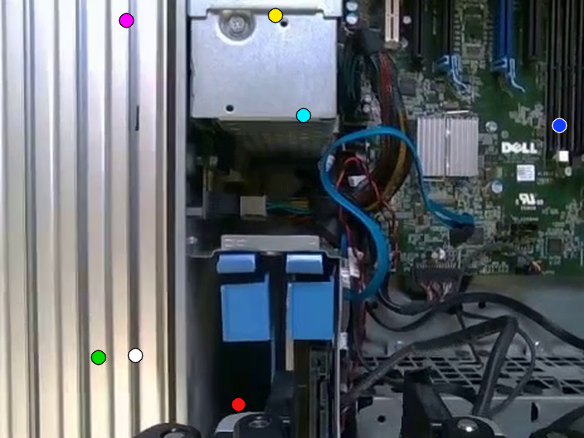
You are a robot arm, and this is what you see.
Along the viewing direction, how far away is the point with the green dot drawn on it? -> 37.1cm.
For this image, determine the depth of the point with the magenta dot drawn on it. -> 37.6cm.
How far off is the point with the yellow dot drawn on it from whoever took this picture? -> 21.6cm.
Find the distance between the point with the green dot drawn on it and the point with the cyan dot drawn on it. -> 26.1cm.
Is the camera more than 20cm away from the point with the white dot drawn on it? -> Yes.
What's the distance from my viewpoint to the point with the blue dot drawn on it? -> 35.7cm.
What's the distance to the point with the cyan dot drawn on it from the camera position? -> 21.5cm.
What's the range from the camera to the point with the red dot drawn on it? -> 31.5cm.
